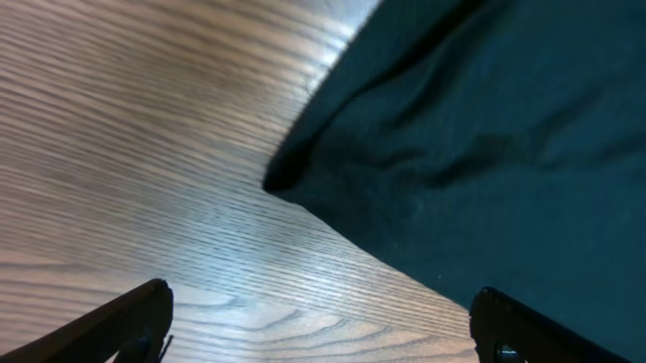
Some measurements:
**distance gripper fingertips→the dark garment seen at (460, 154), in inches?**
5

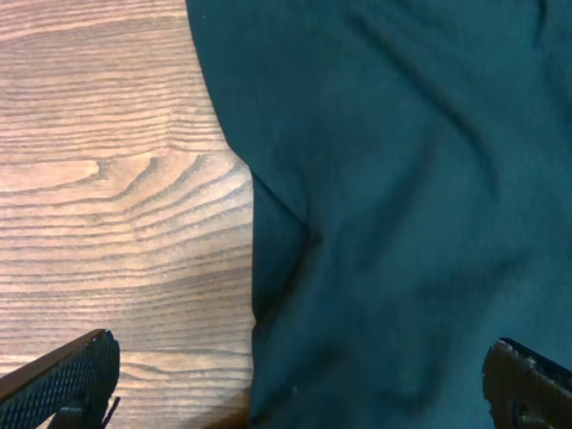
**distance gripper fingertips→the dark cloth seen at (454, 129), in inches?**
7

